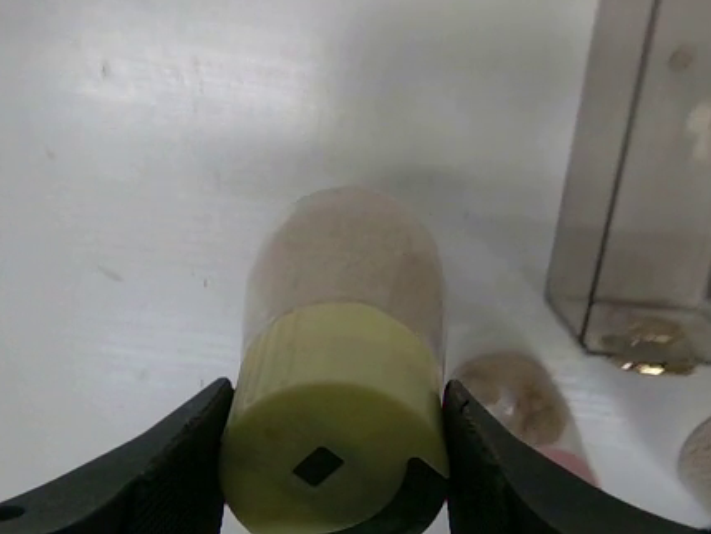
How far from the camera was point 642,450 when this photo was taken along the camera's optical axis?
326 mm

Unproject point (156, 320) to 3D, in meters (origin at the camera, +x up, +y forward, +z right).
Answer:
(-0.026, 0.308, -0.094)

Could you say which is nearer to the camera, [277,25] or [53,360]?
[277,25]

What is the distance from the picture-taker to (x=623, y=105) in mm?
281

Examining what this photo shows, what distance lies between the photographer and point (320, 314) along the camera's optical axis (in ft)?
0.463

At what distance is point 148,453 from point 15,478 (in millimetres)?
287

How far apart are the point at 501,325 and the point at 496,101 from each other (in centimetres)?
10.2

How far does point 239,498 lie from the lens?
128mm

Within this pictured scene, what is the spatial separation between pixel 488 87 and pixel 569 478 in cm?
22.0

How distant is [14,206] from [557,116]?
0.795ft

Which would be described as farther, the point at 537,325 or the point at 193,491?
the point at 537,325

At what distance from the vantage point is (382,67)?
0.911 feet

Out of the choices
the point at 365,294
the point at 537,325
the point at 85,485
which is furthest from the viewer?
the point at 537,325

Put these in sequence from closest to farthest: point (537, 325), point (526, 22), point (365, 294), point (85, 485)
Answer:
1. point (85, 485)
2. point (365, 294)
3. point (526, 22)
4. point (537, 325)

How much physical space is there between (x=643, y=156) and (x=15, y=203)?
0.915ft

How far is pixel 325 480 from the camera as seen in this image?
0.126m

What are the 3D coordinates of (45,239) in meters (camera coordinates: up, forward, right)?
(0.012, 0.297, -0.141)

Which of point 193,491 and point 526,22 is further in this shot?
point 526,22

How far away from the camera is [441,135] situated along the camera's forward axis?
28.5 centimetres

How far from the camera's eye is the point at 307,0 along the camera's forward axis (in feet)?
0.890

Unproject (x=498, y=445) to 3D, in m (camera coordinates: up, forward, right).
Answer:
(-0.028, 0.100, 0.022)

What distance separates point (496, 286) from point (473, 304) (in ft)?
0.045

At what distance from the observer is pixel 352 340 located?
131 mm
